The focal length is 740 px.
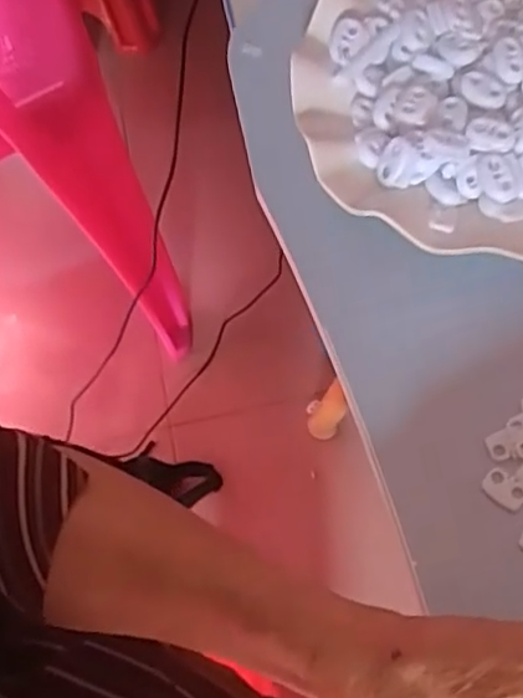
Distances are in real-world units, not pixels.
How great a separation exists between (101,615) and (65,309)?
975 mm

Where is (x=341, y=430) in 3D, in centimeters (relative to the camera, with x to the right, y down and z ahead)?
(11.6, 11.8, 104.6)

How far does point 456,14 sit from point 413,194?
91 millimetres

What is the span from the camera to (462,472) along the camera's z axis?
286 millimetres

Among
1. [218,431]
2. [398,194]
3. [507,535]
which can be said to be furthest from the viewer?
[218,431]

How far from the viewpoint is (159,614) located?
0.286 metres

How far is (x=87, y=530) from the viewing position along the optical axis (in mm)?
292

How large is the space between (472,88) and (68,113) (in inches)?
29.16

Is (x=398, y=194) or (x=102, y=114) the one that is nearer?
(x=398, y=194)

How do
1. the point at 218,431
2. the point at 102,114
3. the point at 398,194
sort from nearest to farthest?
the point at 398,194, the point at 102,114, the point at 218,431

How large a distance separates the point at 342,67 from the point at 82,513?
0.227 m

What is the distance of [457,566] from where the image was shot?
0.891ft

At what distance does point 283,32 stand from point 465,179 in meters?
0.122

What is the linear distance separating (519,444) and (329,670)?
0.119 m

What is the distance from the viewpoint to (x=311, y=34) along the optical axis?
362 mm

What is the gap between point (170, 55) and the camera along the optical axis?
52.21 inches

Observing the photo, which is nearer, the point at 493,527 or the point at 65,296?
the point at 493,527

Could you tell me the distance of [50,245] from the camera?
1140 millimetres

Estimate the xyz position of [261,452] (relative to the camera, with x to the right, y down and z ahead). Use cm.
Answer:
(0.4, 15.5, 110.1)

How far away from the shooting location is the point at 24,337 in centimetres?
128.8

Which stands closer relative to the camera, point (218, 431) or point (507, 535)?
point (507, 535)

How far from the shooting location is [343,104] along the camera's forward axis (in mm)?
349

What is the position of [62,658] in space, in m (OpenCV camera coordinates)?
(-0.096, 0.155, 0.380)
